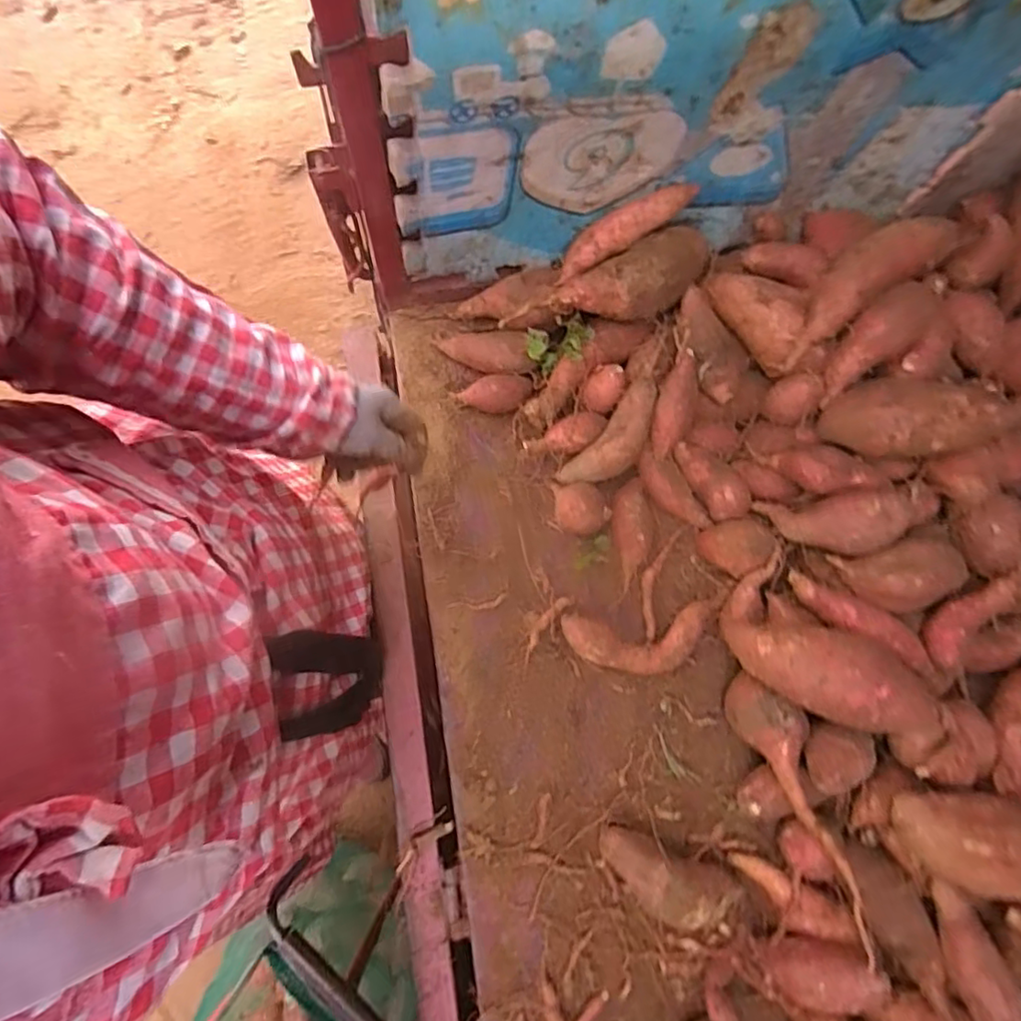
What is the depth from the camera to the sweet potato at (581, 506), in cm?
63.0
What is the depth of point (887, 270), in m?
0.55
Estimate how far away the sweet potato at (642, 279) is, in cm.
62.5
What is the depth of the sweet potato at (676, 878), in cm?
53.1
